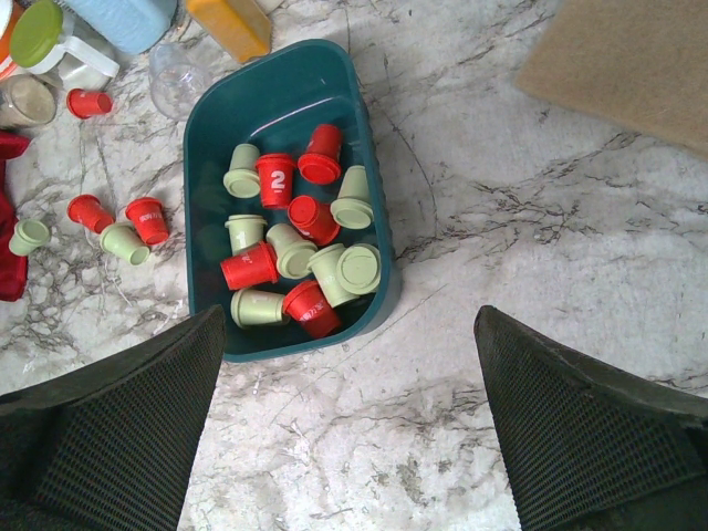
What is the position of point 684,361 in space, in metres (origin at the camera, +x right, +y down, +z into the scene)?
(0.198, 0.056, 0.259)

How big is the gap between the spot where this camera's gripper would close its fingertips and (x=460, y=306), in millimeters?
188

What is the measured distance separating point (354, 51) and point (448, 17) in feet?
0.293

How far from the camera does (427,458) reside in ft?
1.001

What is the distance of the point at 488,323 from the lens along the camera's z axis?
0.135 m

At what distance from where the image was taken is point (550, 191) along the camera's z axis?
310 mm

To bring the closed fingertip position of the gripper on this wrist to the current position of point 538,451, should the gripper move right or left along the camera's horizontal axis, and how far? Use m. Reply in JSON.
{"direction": "right", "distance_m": 0.047}

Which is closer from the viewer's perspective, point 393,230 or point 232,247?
point 393,230

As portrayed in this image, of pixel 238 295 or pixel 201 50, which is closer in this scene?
pixel 238 295

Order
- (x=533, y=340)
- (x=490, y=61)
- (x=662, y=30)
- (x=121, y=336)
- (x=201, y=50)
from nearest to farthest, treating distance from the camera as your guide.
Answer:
1. (x=533, y=340)
2. (x=662, y=30)
3. (x=490, y=61)
4. (x=121, y=336)
5. (x=201, y=50)

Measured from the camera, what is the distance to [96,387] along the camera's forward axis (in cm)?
8.2

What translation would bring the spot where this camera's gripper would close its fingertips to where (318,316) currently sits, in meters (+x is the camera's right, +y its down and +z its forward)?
(-0.023, 0.019, 0.180)

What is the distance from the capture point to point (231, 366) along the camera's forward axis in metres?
0.386

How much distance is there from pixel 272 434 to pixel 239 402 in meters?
0.043

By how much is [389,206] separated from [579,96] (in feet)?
0.510

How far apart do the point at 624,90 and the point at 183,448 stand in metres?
0.327

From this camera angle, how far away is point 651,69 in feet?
0.921

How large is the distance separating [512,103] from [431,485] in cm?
28.9

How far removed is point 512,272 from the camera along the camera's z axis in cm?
30.9

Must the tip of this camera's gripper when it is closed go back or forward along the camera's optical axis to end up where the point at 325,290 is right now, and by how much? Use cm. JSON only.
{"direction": "forward", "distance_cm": 18.4}

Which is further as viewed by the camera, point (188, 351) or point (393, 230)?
point (393, 230)

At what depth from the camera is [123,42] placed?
20.04 inches

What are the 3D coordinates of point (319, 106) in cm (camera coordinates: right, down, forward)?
(-3.4, -14.9, 40.0)

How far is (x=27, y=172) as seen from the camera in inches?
23.10

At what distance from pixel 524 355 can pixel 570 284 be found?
0.214m

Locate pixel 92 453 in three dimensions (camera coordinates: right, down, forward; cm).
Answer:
(-4.6, 3.2, 7.5)

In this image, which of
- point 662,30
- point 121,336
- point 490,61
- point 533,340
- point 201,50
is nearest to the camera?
point 533,340
